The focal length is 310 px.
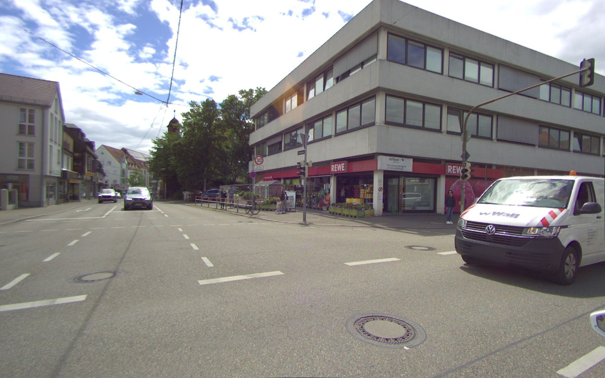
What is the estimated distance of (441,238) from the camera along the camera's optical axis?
10.1 metres

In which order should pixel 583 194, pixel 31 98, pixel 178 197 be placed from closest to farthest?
pixel 583 194 → pixel 31 98 → pixel 178 197

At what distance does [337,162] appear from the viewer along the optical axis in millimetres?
21595

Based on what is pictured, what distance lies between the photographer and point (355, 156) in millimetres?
20566

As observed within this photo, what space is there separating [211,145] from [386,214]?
32064 mm

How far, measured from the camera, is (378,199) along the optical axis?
61.1 ft

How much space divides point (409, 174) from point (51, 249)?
18463 millimetres

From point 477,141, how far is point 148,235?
21088mm

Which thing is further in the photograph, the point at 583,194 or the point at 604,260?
the point at 604,260

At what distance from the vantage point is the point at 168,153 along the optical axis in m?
52.0

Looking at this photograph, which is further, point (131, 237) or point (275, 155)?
point (275, 155)

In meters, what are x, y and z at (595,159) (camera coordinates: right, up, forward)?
(26.81, 2.78, 28.60)

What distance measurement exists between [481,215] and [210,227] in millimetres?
9307

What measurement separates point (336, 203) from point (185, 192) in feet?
106

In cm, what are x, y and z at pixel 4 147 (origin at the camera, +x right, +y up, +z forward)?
(-2331, 324, 2410)

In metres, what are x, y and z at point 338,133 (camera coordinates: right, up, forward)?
(2.30, 3.79, 21.22)

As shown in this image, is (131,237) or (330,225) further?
(330,225)

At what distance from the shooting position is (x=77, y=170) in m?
39.8

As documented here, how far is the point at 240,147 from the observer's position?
48588 mm

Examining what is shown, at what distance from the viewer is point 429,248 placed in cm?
831

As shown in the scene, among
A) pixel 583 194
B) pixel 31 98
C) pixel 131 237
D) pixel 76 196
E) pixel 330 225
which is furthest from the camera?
pixel 76 196

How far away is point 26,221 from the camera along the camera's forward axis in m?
13.0

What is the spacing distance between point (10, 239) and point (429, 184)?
21099mm
